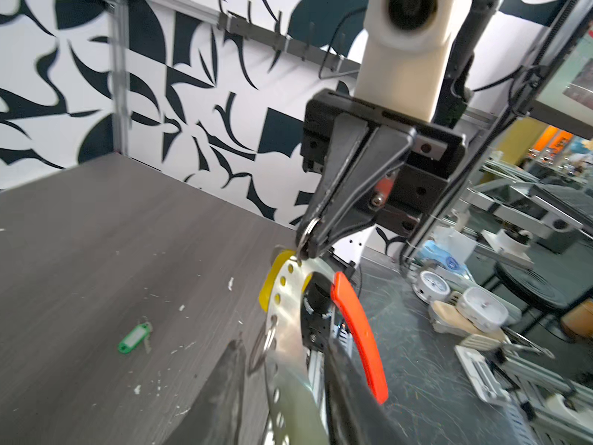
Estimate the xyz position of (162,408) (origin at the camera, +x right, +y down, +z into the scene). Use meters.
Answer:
(-0.190, 0.244, 0.349)

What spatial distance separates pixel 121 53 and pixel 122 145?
26.8cm

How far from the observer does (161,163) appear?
0.854 m

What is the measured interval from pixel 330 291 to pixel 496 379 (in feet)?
2.196

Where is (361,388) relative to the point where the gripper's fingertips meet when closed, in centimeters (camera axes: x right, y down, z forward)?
(2.3, -0.5, -2.6)

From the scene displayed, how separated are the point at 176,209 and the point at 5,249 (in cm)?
32.7

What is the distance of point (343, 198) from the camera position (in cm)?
12.7

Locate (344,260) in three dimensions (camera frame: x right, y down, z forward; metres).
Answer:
(0.091, 0.067, 0.482)

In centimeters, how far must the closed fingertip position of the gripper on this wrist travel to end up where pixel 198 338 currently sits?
40.8

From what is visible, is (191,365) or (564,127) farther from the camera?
(564,127)

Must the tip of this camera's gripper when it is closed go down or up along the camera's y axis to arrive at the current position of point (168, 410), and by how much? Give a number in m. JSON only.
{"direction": "down", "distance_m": 0.200}

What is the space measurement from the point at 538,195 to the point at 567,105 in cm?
18.3

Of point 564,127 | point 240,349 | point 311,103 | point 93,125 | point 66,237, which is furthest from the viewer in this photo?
point 93,125

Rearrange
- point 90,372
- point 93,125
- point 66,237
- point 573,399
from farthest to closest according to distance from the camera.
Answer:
1. point 93,125
2. point 573,399
3. point 66,237
4. point 90,372

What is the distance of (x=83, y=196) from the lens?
59.8 centimetres

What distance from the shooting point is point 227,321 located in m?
0.481

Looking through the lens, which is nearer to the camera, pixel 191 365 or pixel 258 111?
pixel 191 365

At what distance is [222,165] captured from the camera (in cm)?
81.0

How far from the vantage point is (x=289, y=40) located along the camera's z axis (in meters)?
0.593

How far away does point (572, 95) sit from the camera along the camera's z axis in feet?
1.626

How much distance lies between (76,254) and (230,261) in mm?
309

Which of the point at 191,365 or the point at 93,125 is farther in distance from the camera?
the point at 93,125

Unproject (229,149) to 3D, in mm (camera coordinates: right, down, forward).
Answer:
(-213, -220, 778)

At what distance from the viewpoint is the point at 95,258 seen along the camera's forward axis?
0.482 metres

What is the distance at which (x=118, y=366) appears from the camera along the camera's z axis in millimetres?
366

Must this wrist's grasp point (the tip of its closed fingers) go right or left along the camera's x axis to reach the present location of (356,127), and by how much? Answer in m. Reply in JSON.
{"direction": "right", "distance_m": 0.041}

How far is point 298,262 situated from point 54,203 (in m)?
0.717
